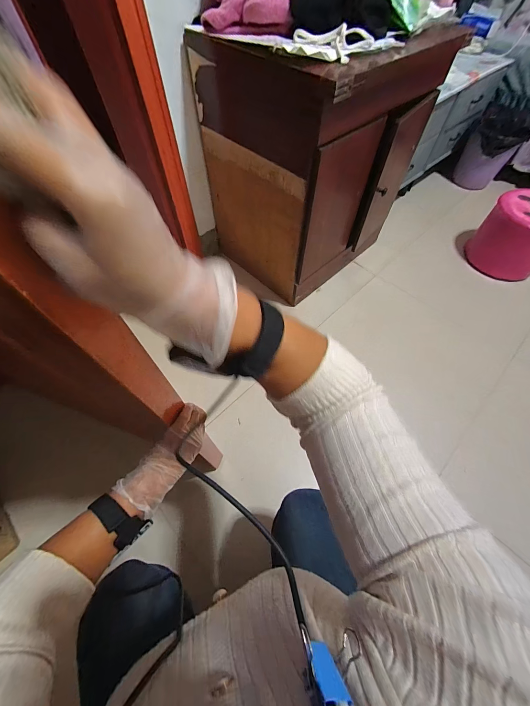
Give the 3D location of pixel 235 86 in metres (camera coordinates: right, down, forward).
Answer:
(-0.079, -0.705, 0.720)

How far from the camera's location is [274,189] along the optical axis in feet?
2.697

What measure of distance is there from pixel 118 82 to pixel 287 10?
1.584 ft

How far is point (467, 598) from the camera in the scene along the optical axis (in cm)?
14.5

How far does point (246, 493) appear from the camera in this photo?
0.798 meters

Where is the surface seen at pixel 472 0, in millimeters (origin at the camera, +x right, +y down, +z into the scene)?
(953, -1617, 1249)

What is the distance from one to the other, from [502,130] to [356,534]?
2.168 metres

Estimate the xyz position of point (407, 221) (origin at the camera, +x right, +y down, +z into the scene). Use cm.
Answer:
(87.5, -80.7, 167.4)

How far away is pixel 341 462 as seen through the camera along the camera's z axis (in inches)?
9.00

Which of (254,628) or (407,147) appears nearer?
(254,628)

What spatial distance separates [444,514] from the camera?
18.4cm

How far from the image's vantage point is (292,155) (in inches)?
27.89

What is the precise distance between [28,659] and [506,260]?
168.7cm

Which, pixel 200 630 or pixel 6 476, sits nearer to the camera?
pixel 200 630

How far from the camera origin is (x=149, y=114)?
767mm

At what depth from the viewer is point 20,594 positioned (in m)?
0.258

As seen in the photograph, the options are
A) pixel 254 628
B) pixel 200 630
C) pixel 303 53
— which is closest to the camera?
pixel 254 628

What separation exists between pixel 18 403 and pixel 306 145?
1.091 meters

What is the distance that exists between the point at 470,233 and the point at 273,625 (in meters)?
1.676

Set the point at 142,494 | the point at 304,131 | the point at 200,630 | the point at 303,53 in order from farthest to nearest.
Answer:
1. the point at 304,131
2. the point at 303,53
3. the point at 142,494
4. the point at 200,630

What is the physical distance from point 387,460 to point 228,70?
0.969 metres

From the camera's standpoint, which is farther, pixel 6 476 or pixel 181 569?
pixel 6 476

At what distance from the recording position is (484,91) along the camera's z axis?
4.228ft
